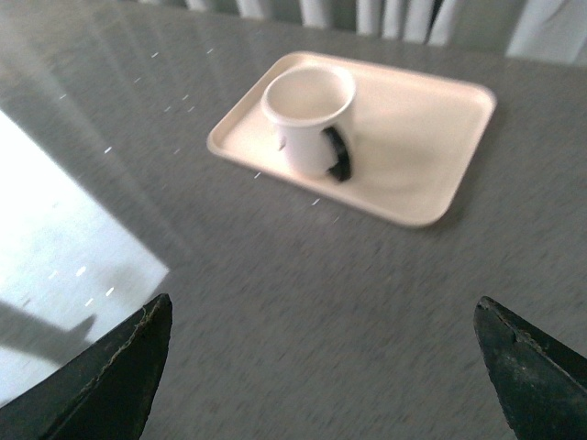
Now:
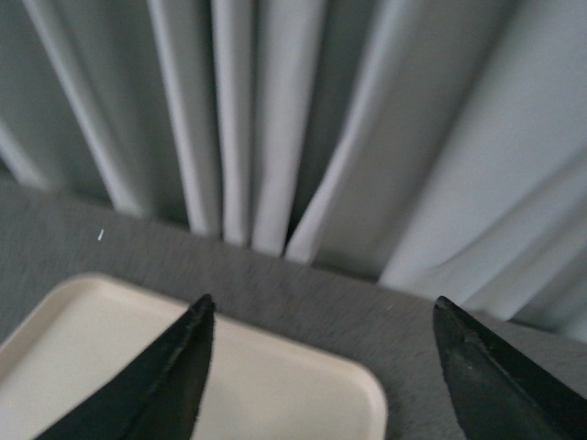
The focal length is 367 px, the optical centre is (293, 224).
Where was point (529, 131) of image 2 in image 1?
out of view
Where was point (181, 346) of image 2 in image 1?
on the gripper
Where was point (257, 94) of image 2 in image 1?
out of view
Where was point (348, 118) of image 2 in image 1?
out of view
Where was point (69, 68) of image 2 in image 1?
out of view
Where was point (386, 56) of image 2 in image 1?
out of view
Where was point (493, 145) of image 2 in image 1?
out of view
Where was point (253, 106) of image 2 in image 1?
out of view
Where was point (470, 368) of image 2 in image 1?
on the gripper
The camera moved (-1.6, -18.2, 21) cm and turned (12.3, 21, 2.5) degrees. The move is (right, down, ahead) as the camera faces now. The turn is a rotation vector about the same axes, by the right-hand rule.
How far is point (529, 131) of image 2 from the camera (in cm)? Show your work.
Same point in image 1: out of view, so can't triangulate
Depth ≈ 21.3 cm
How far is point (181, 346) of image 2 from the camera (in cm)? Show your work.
Same point in image 1: it moves with the camera, so can't triangulate
Depth ≈ 7.8 cm
